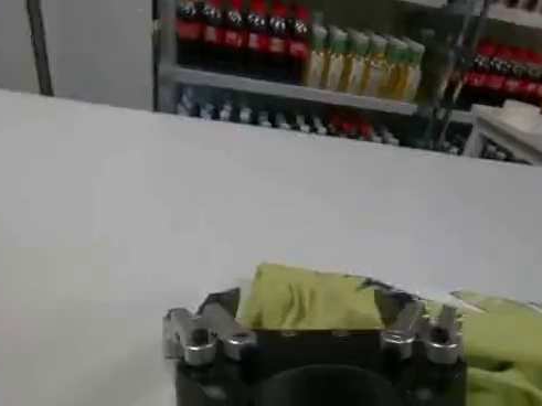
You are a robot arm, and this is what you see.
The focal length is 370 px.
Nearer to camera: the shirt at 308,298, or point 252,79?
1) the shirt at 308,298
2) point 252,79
1
